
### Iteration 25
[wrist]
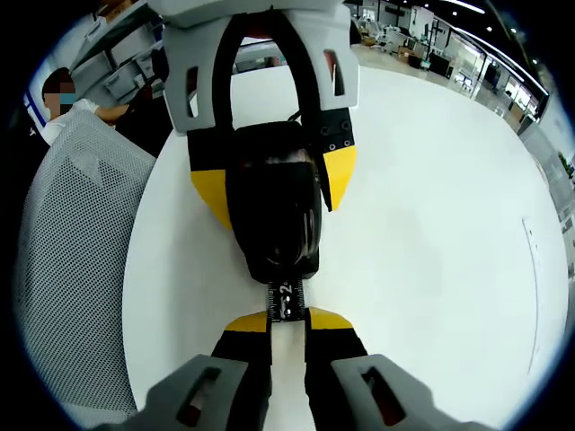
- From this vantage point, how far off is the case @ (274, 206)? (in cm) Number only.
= 8.0
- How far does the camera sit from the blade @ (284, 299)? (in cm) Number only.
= 11.5
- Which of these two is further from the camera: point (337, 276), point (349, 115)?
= point (337, 276)
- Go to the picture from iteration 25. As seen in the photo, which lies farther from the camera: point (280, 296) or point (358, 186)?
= point (358, 186)

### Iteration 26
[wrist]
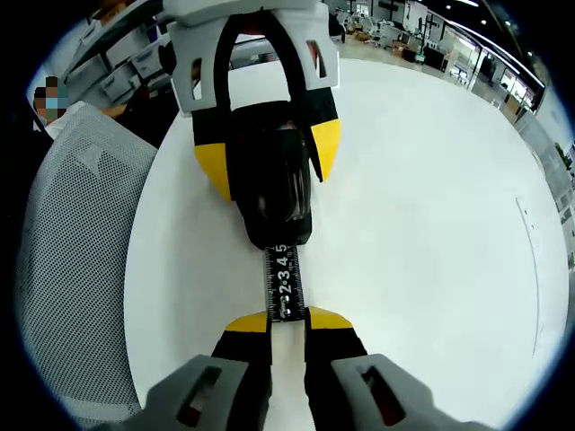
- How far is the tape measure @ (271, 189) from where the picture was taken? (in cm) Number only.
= 9.3
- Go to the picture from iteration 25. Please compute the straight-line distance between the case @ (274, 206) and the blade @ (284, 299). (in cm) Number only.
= 6.6

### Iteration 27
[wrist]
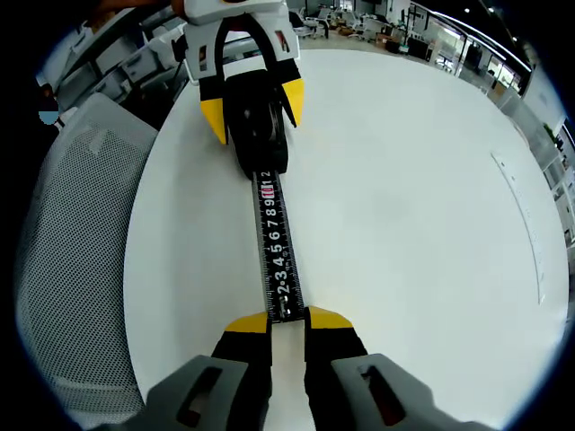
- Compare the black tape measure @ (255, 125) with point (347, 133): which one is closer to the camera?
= black tape measure @ (255, 125)
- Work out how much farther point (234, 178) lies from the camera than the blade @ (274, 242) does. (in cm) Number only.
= 4.5
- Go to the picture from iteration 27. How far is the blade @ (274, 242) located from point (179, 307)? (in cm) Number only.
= 10.2

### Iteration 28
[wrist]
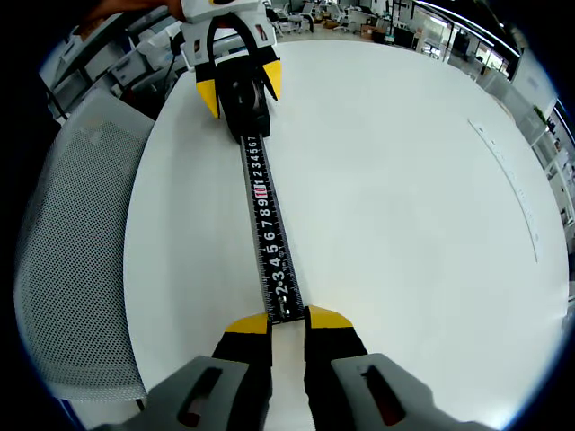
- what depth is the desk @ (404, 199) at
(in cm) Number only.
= 15.4
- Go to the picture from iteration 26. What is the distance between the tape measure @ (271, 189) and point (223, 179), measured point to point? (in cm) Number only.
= 4.3
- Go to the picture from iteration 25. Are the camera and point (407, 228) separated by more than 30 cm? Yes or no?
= no
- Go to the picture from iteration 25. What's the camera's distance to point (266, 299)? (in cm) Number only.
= 12.9
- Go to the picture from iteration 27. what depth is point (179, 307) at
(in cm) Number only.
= 13.1
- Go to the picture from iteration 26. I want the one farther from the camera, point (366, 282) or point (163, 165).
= point (163, 165)
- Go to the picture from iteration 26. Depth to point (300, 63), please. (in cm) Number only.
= 8.2
